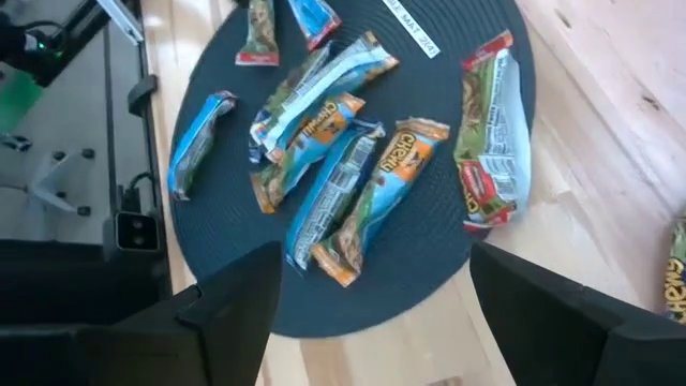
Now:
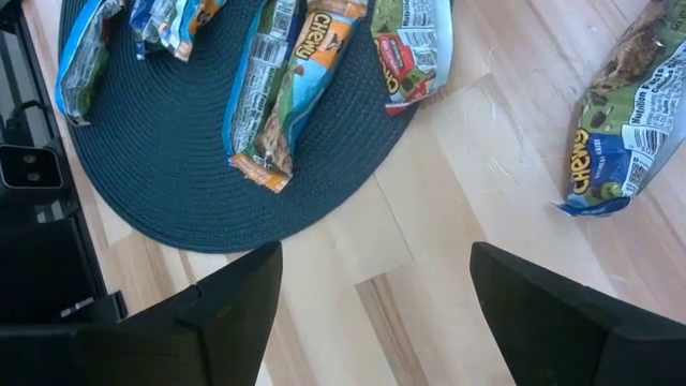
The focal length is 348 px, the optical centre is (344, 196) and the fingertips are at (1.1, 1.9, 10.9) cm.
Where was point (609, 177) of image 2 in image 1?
out of view
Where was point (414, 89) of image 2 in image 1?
[494, 213]
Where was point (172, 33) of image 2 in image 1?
[268, 137]
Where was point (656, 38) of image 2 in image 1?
out of view
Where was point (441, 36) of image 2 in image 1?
[519, 164]
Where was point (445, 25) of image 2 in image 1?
[524, 154]
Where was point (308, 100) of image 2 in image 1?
[385, 207]
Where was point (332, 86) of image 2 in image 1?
[410, 196]
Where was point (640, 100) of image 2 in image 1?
out of view
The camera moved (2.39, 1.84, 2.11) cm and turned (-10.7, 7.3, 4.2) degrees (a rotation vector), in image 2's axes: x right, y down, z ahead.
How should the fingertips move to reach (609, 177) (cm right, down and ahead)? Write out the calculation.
Same point in image 1: out of view, so can't triangulate
Depth by eye ≈ 15.3 cm
Right of the camera ≈ 11.8 cm
Down from the camera ≈ -0.9 cm
From the fingertips = (right, down, depth) - fingertips = (11.8, -0.9, 15.3) - (1.1, 1.9, 10.9) = (10.7, -2.8, 4.4) cm
Between the fingers? no
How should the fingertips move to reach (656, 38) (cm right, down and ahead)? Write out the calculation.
Same point in image 1: out of view, so can't triangulate
Depth by eye ≈ 15.3 cm
Right of the camera ≈ 13.9 cm
Down from the camera ≈ -7.0 cm
From the fingertips = (right, down, depth) - fingertips = (13.9, -7.0, 15.3) - (1.1, 1.9, 10.9) = (12.8, -8.9, 4.4) cm
Between the fingers? no
